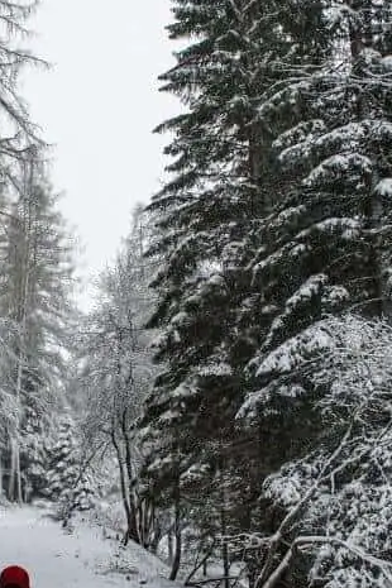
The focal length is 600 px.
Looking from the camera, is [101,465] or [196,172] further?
[101,465]

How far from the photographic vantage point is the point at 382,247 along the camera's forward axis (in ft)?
37.7

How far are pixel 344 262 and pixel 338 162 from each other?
206 centimetres

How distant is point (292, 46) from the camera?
14.3 metres

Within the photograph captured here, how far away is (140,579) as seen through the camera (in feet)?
49.1

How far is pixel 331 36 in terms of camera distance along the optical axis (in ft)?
41.6

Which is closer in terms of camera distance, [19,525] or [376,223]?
[376,223]

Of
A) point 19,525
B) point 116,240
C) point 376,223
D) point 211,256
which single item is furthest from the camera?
point 116,240

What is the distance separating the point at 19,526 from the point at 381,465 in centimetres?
1680

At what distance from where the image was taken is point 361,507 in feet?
30.9

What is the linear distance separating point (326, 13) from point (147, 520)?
17206mm

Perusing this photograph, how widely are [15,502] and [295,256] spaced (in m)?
23.3

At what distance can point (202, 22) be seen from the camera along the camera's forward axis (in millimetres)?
15788

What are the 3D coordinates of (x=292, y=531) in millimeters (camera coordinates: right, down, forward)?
(1847, 4675, 11578)

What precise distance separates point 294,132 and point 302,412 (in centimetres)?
536

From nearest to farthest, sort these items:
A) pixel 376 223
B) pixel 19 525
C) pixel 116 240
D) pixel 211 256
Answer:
pixel 376 223 → pixel 211 256 → pixel 19 525 → pixel 116 240

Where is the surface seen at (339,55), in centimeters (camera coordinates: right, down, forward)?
(277, -471, 1319)

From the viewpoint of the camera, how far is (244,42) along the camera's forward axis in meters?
15.1

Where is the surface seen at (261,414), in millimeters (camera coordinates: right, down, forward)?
(1230, 2414, 11834)

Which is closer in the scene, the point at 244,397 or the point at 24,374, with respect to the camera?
the point at 244,397

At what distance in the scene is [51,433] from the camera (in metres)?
33.8

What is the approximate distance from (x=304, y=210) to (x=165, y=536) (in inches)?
862

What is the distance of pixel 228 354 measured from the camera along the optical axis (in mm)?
13715
